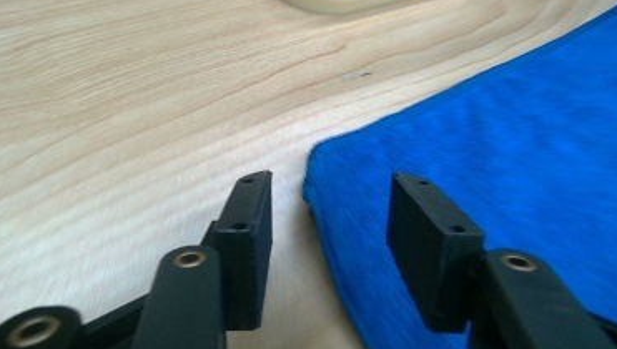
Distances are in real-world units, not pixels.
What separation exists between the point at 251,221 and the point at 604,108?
0.21 meters

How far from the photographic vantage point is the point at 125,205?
117 millimetres

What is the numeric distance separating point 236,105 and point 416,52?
0.344 ft

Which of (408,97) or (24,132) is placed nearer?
(24,132)

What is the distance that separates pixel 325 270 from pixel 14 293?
0.297 ft

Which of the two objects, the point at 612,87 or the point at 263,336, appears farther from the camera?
the point at 612,87

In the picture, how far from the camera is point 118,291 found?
0.10 m

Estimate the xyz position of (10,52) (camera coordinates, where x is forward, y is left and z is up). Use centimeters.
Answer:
(14.1, 12.0, 4.9)

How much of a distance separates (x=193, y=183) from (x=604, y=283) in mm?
154

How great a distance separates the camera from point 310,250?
0.12 m

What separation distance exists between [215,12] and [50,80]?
0.08 metres

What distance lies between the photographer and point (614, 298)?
5.20 inches

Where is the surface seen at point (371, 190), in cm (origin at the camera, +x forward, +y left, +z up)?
(13.9, -2.4, -0.6)

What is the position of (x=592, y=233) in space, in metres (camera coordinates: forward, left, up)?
(0.148, -0.114, -0.024)

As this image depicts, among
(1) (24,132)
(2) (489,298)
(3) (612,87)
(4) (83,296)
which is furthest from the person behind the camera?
(3) (612,87)

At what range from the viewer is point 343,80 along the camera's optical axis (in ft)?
0.56

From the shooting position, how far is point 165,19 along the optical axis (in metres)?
0.17

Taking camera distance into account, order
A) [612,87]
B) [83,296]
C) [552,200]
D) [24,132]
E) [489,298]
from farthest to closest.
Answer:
[612,87]
[552,200]
[24,132]
[83,296]
[489,298]

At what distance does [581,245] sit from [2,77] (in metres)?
0.23

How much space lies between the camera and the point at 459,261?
2.83 inches

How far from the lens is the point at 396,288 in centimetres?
11.9

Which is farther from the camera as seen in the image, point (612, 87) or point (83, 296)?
point (612, 87)

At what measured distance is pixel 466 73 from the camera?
0.19m
